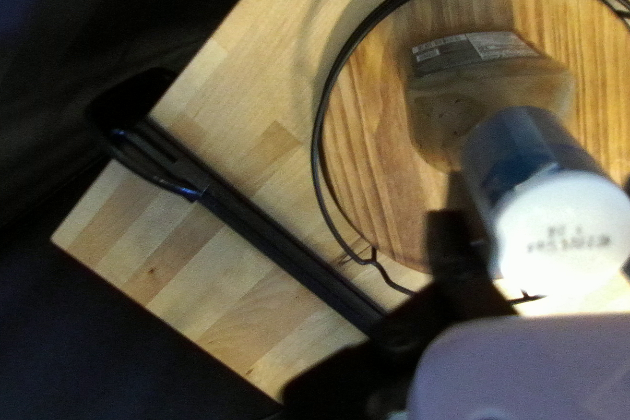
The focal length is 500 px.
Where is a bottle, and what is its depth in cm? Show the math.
Position in the image: (565, 229)
Edge pixels: (469, 134), (602, 283)
Size in the image = sqrt((602 - 469)**2 + (283 - 134)**2) = 200 px
Actual size ~ 6.0 cm
Distance from the camera = focal length * actual size / size in the image = 500 * 6.0 / 200 = 15.0 cm
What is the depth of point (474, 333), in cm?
7.9
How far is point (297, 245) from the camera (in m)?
0.418
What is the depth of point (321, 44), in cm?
35.9
